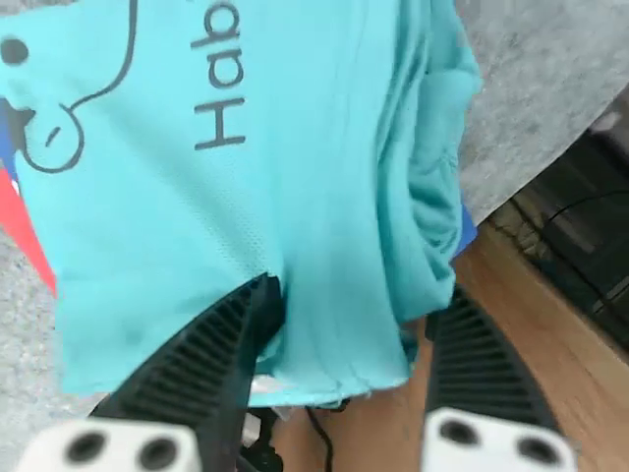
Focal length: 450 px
Measured from the camera, the teal shirt at (247, 147) is 15.1 cm away.
Between point (511, 70) and point (242, 358), the more distant from the lens is point (511, 70).
For point (257, 145) versus point (565, 37), closer to the camera is point (257, 145).
Point (192, 391) appears at a camera distance of 8.9 cm.
In this image, the depth of point (522, 163) is roughly 22.4 cm.
